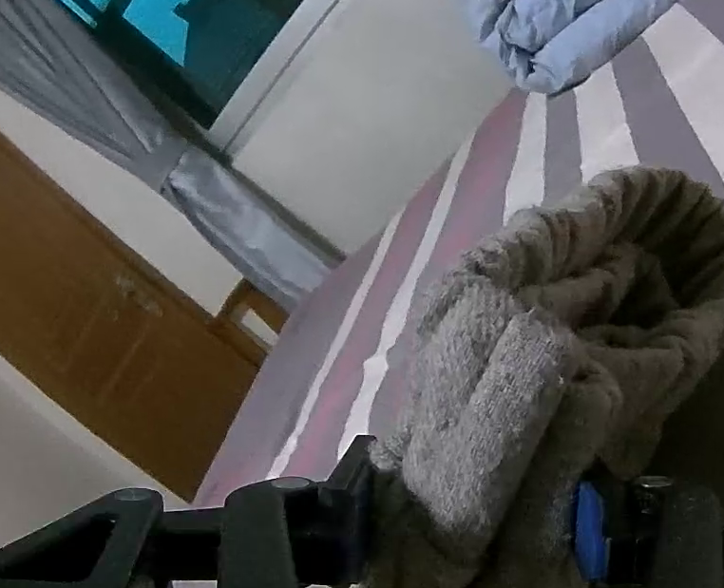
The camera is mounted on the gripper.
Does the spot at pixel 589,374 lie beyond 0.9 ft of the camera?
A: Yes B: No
B: No

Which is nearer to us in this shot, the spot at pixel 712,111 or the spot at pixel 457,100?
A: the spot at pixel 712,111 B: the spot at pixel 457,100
A: the spot at pixel 712,111

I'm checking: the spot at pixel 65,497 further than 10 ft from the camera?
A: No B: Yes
A: No

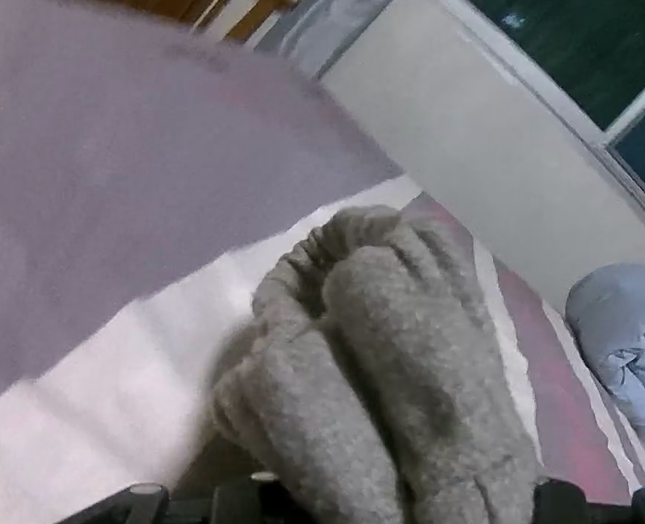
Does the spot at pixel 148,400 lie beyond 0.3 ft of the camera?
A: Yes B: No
A: Yes

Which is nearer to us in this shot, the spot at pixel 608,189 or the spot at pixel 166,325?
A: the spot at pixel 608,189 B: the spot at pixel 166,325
B: the spot at pixel 166,325

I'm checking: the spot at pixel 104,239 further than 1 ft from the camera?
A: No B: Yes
A: No

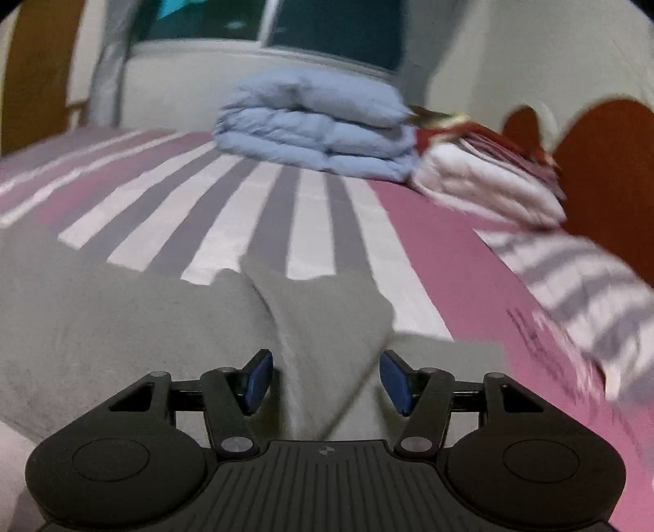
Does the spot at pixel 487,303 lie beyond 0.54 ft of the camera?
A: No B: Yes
B: Yes

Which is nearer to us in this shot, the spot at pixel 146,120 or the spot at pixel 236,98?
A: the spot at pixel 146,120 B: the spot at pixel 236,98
B: the spot at pixel 236,98

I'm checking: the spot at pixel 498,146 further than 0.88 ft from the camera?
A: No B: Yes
B: Yes

